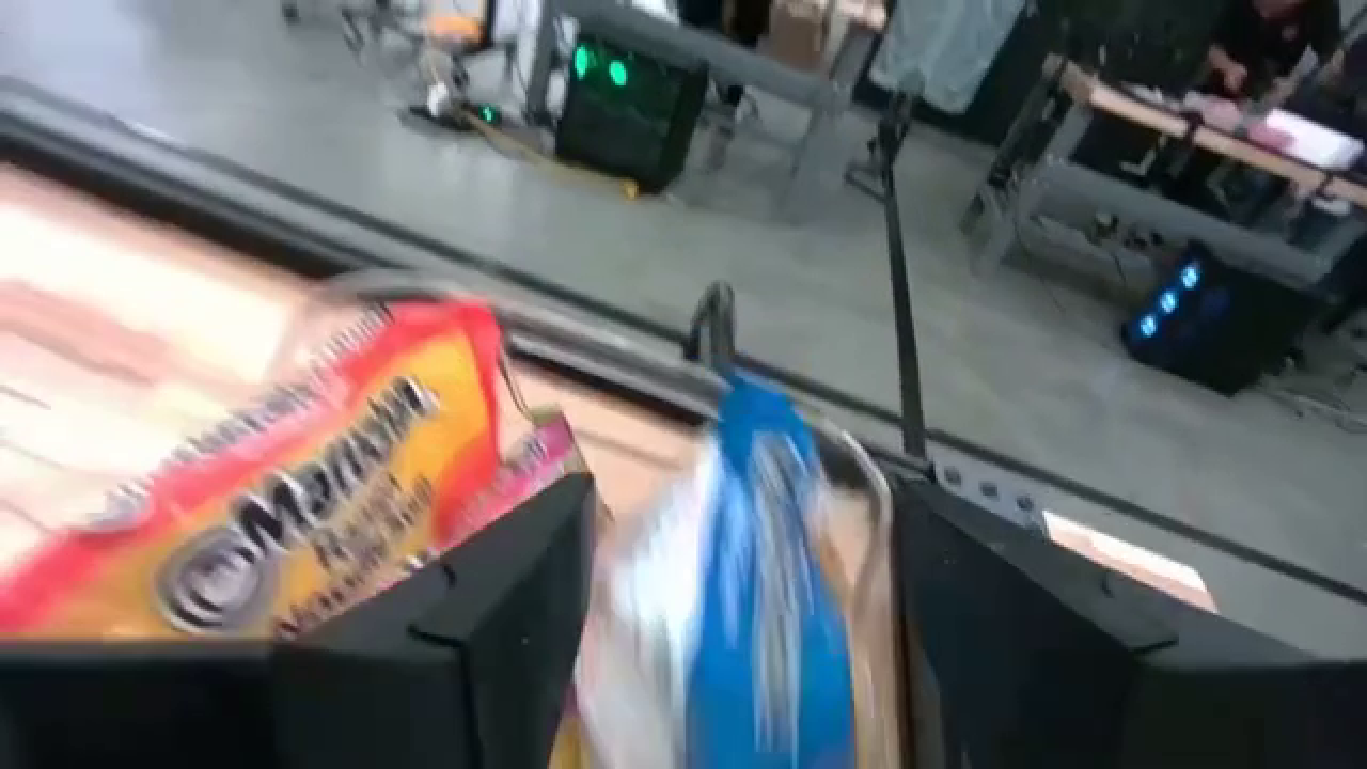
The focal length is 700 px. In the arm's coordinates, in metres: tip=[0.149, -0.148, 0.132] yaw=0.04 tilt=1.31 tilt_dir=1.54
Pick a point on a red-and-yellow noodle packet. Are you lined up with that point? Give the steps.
Red-and-yellow noodle packet: pixel (280, 513)
Going straight down, the gripper lands: below the image
Gap right in the image: about -0.086 m
Gap up in the image: about 0.026 m
Image right, in the arm's axes = (cos(yaw), sin(yaw)) = (cos(0.04), sin(0.04)) = (0.999, 0.040)
Image up, in the arm's axes = (-sin(yaw), cos(yaw)) = (-0.040, 0.999)
Move = gap right * image right + gap up * image up = -0.086 * (0.999, 0.040) + 0.026 * (-0.040, 0.999) = (-0.087, 0.023) m
Target = tip + move = (0.149, -0.148) + (-0.087, 0.023) = (0.062, -0.125) m
Distance to move = sqrt((-0.087)^2 + 0.023^2) = 0.090 m
Lined up (within 0.02 m)? 0.090 >= 0.02, so no
